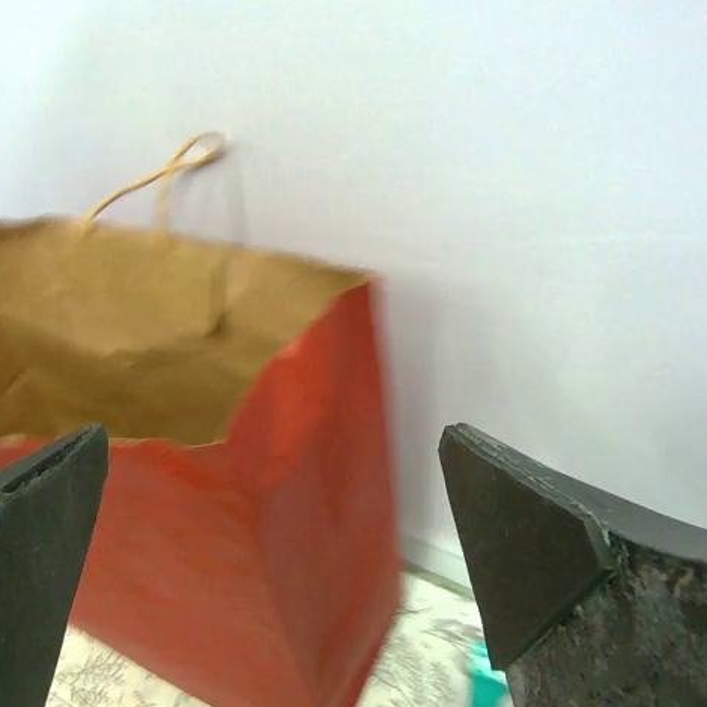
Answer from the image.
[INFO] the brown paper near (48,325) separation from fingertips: 307 mm
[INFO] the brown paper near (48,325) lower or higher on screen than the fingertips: higher
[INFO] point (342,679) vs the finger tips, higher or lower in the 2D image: lower
